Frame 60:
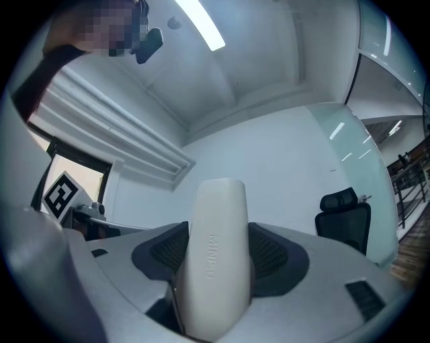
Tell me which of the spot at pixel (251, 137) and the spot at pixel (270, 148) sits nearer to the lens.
the spot at pixel (270, 148)

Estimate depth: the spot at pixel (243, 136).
around 1.62 m

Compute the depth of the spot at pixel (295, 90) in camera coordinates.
around 1.59 m

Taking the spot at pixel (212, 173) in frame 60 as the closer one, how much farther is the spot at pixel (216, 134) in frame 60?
around 0.30 m

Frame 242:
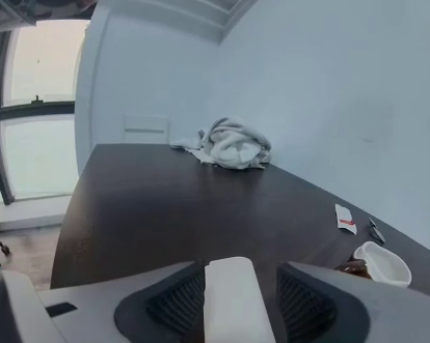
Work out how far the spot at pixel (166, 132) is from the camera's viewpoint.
around 1.47 m

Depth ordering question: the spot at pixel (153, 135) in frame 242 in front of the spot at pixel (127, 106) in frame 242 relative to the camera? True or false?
false

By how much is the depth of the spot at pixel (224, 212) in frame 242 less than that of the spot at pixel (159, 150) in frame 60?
1.09 m

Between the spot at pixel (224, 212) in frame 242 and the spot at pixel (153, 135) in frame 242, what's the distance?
around 1.29 m

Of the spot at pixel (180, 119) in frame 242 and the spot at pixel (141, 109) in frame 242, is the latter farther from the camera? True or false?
false

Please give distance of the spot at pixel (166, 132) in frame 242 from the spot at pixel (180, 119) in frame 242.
around 0.18 m

